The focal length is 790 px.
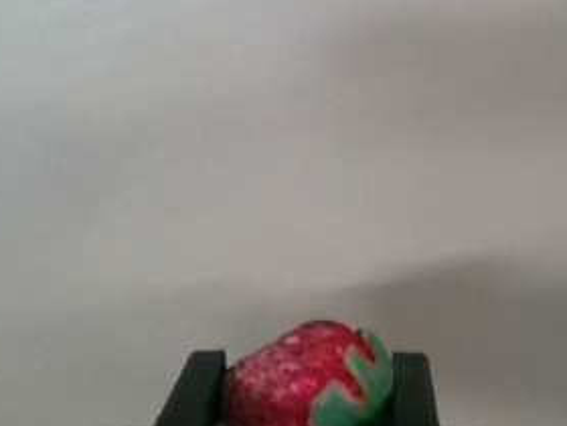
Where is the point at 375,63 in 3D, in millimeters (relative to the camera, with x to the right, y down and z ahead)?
(23, -37, 189)

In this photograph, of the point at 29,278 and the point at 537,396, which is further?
the point at 29,278

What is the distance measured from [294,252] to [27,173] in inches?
2.97

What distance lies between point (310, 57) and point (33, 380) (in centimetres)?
12.2

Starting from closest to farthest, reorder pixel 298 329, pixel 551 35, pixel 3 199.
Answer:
pixel 298 329
pixel 551 35
pixel 3 199

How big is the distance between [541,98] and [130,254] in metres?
0.12

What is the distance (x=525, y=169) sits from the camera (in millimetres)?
189

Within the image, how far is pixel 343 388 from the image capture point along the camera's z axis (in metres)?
0.14

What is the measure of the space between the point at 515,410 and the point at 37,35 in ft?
0.52

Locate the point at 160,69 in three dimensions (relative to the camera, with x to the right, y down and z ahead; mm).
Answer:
(-31, -37, 202)

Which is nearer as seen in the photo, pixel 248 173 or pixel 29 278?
pixel 248 173

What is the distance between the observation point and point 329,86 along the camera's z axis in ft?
0.64

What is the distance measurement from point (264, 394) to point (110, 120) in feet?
0.32

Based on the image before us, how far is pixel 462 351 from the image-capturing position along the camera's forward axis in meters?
0.20

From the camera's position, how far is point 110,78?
20.6 cm

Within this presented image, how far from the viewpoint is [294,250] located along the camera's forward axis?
0.21 metres

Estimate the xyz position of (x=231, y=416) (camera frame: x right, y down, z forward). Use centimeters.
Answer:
(-0.9, 3.6, 14.8)

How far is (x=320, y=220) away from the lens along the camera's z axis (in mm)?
204

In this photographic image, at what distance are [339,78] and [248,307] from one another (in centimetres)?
6.6

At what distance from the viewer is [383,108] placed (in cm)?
19.2

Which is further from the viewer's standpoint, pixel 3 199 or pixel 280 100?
pixel 3 199

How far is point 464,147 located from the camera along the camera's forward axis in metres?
0.19

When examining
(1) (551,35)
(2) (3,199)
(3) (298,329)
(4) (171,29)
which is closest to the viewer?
(3) (298,329)
